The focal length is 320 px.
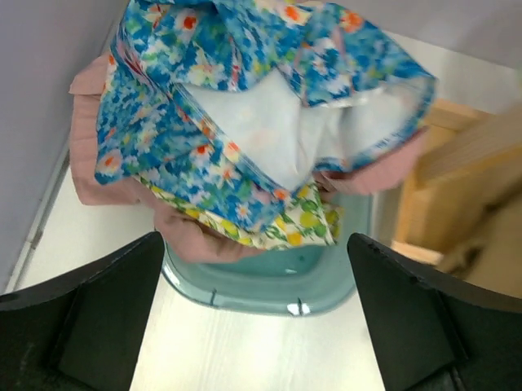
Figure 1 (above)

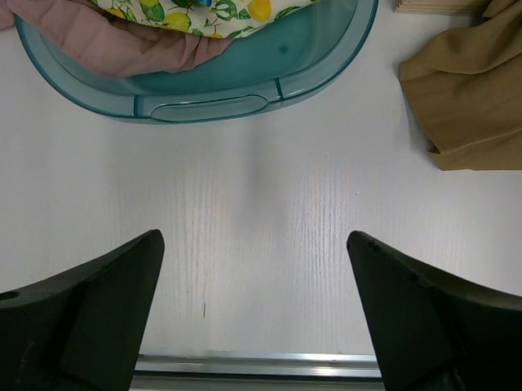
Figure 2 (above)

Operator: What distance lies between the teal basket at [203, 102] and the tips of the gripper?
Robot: 119 millimeters.
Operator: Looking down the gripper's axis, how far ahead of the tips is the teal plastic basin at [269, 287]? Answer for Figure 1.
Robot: 95 millimeters.
